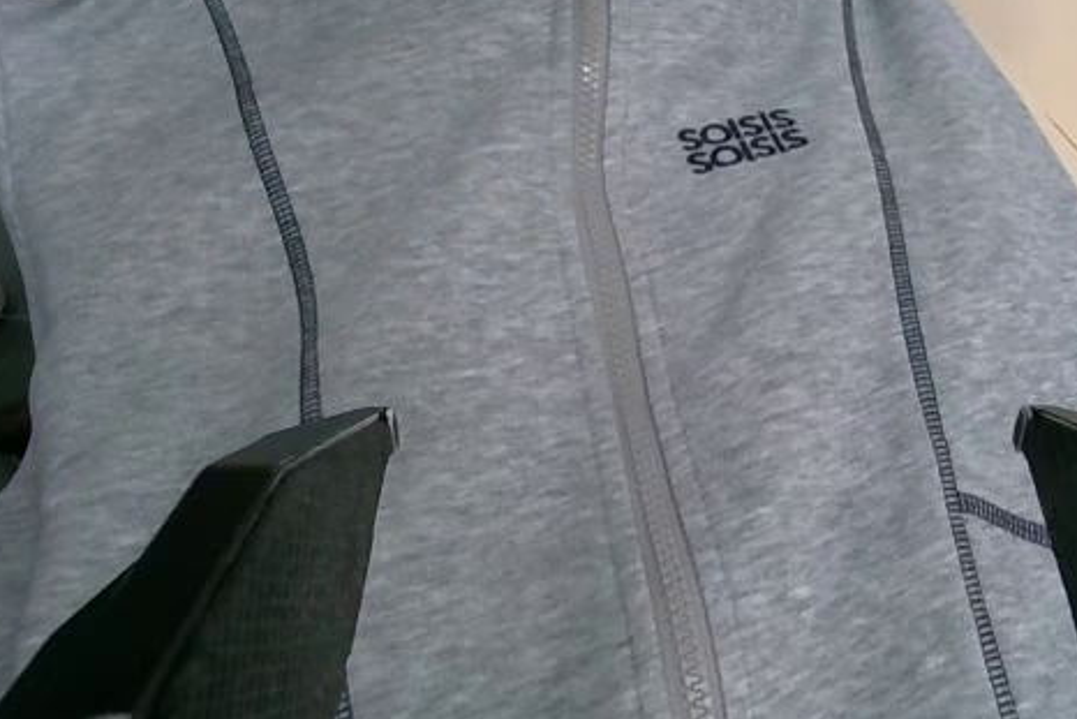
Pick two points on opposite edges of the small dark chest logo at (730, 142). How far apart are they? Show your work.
Physical size: about 4.1 cm
Endpoints: (684, 153), (799, 126)
Size in pixels = sqrt((799 - 684)^2 + (153 - 126)^2) = 118 px
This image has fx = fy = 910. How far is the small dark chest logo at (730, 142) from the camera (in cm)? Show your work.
Distance from the camera = focal length * physical size / size in pixels = 910 * 4.1 / 118 = 31.6 cm
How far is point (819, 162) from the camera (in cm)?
29.6
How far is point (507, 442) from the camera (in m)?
0.24
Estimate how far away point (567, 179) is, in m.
0.29
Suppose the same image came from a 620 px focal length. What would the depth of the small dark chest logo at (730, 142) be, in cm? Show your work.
Distance from the camera = focal length * physical size / size in pixels = 620 * 4.1 / 118 = 21.5 cm
